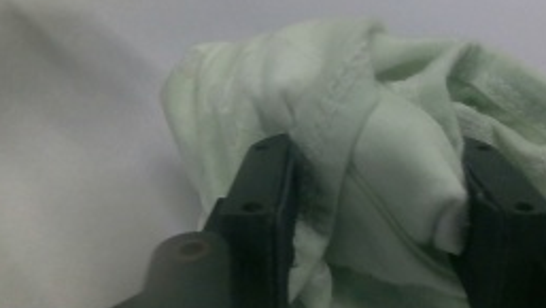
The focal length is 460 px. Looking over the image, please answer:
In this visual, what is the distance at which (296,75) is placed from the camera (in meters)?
0.088

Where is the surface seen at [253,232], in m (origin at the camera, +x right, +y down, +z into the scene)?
(-0.003, 0.012, 0.070)

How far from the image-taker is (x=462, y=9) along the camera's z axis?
0.658ft

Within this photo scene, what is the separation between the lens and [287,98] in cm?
8.8

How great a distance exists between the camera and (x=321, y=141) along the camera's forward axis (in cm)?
8.2

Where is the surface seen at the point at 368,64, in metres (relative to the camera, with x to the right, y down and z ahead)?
(0.018, -0.016, 0.083)

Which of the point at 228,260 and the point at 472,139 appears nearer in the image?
the point at 228,260

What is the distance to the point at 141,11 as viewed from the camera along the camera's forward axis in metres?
0.211

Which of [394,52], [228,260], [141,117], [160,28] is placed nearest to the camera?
[228,260]

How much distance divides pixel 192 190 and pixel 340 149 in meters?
0.076

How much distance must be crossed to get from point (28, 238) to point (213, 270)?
0.326 ft

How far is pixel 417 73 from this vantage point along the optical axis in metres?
0.088

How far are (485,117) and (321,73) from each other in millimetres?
35

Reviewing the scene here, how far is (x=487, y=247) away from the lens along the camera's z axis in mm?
69

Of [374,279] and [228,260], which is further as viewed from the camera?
[374,279]

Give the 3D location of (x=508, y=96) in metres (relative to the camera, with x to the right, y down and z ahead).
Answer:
(0.048, -0.012, 0.088)

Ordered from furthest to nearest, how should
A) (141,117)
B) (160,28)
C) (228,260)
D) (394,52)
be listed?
(160,28) → (141,117) → (394,52) → (228,260)

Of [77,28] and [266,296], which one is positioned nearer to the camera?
[266,296]

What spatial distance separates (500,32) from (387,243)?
14.9 cm

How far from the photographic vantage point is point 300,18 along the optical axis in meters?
0.202

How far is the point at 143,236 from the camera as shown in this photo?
0.137m

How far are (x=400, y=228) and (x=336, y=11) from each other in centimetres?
14.6
